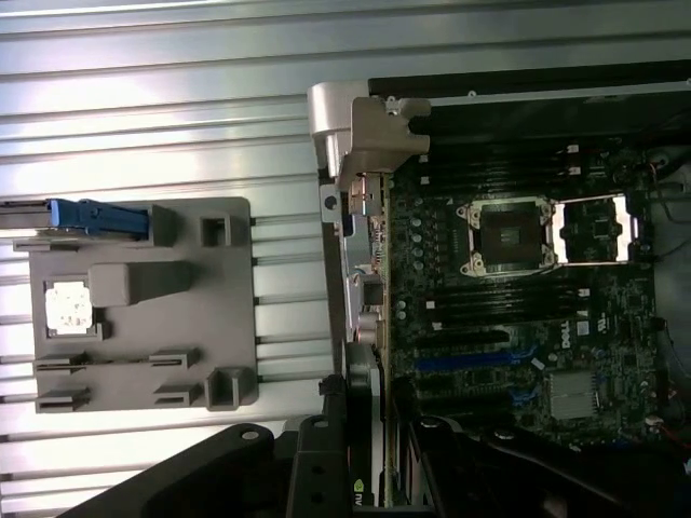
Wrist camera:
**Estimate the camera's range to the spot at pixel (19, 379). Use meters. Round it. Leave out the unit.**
0.43

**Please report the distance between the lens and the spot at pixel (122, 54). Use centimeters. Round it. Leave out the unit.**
42

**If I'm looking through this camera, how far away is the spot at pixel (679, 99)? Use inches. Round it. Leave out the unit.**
11

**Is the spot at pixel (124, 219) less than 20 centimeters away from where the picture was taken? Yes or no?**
No

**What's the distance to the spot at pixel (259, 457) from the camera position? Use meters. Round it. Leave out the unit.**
0.10

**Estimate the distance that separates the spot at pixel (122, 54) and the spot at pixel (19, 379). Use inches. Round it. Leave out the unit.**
14

